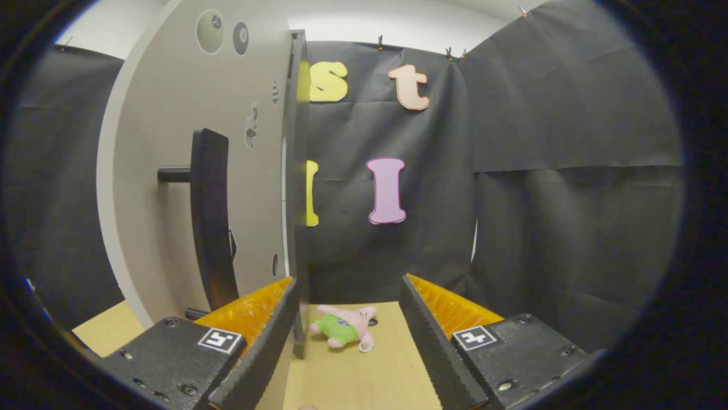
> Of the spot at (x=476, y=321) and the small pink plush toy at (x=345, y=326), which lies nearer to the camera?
spot at (x=476, y=321)
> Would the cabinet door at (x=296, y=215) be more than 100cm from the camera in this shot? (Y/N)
N.
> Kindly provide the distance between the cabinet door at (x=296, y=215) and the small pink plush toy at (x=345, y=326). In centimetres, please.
41.1
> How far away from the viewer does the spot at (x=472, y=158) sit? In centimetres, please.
102.4
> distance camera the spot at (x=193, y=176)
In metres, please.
0.104
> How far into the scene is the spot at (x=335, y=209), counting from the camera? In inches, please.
39.3
